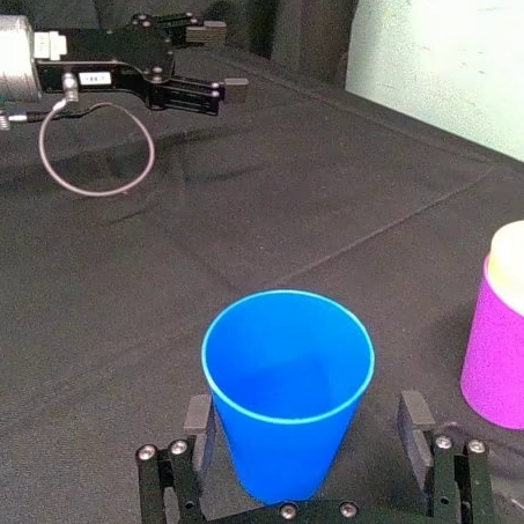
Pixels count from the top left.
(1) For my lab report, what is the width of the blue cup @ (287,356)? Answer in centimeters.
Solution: Probably around 6.1 centimeters.
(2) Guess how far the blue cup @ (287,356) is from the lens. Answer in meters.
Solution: Depth: 0.210 meters.
